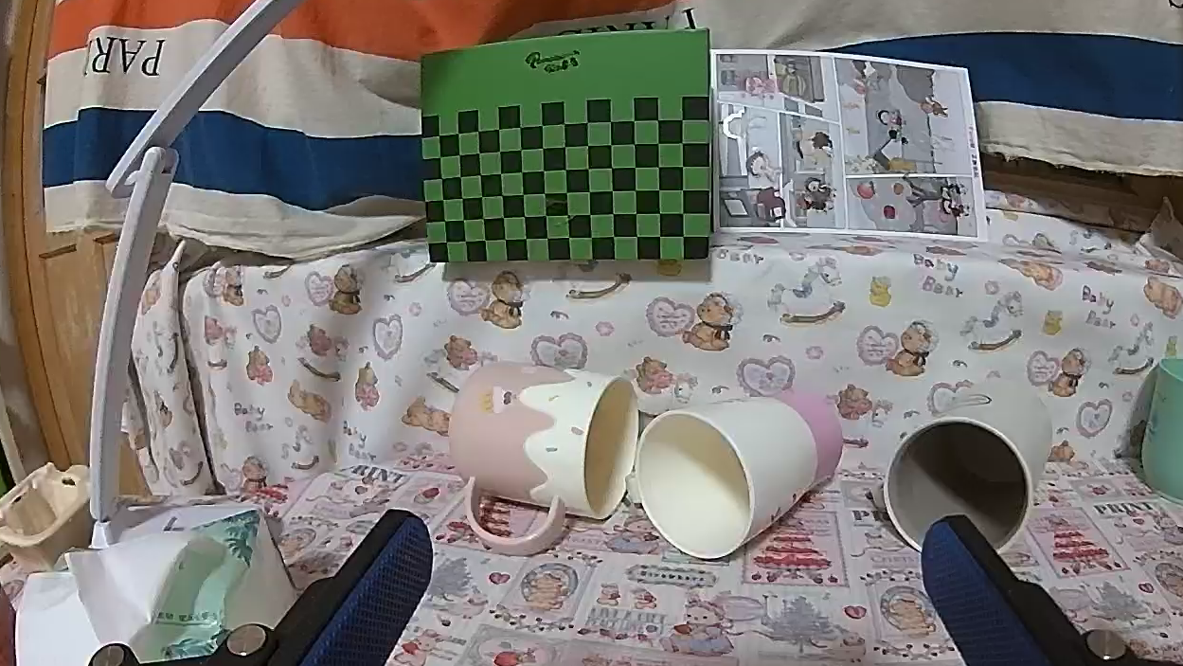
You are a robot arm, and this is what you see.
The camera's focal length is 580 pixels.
(1) Poking the pink-and-cream mug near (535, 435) so it drifts away from the white cup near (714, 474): right or left side, as the camera sees it?
Solution: Right
(2) If a tape measure were stretched from the pink-and-cream mug to the white cup, which way would it unroll in the image, left or right?
Solution: Right
